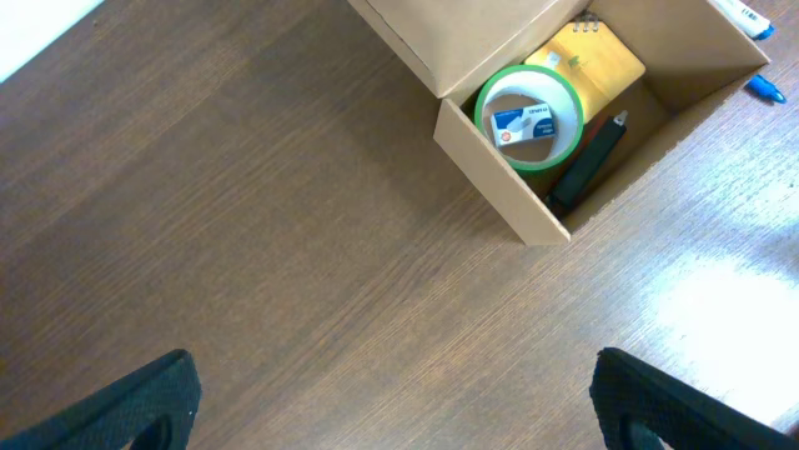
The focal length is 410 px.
- For the tape roll seen at (533, 81) to come late in a sideways sweep across the picture, which side should the sweep start on, left or right?
= left
- With the gripper at the image centre, which of its sides is less likely to bump the tape roll seen at (533, 81), left or right?
= left
